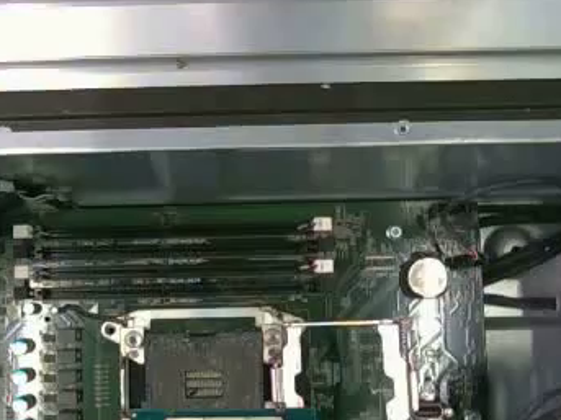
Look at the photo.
**Question:** I need the actual distance from the point at pixel 396,417 to the surface at 527,167, not the on-screen one.
**Answer:** 11.9 cm.

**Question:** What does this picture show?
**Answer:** It shows the inside of a metal computer case, with a green motherboard holding a processor socket, long dark memory slots and a round silver battery, and some black cables at the right.

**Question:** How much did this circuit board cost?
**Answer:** The photo doesn't show what the board cost, so I can't tell.

**Question:** What's the distance from my viewpoint to the point at pixel 396,417?
**Answer:** 28.6 cm.

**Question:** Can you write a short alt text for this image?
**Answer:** Top-down view of a green circuit board with a processor socket and memory slots inside a metal case.

